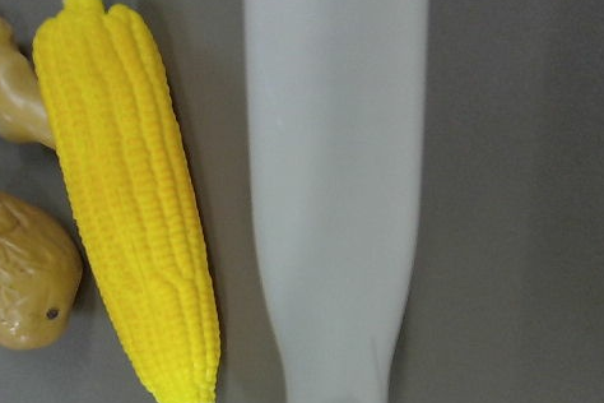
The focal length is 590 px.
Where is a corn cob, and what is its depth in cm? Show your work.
Position in the image: (100, 68)
Endpoints: (78, 228), (193, 198)
Size in the image = sqrt((193 - 78)^2 + (228 - 198)^2) = 119 px
True size: about 4.8 cm
Distance = focal length * true size / size in the image = 590 * 4.8 / 119 = 23.8 cm
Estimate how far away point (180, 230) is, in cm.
23.8
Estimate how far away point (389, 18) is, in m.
0.161
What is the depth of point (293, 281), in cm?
16.2
